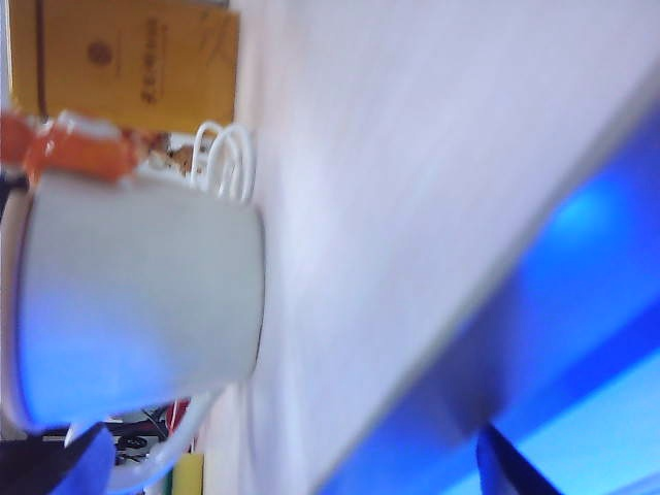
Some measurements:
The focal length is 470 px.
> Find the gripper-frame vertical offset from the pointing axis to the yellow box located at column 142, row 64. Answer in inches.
up by 0.9 in
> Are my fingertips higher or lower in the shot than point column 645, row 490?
higher
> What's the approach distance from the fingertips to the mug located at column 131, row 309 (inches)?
approximately 2.1 in
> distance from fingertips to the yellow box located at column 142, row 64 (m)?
approximately 0.276 m
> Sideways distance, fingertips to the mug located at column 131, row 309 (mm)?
left by 58 mm
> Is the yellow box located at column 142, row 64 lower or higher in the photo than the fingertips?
higher
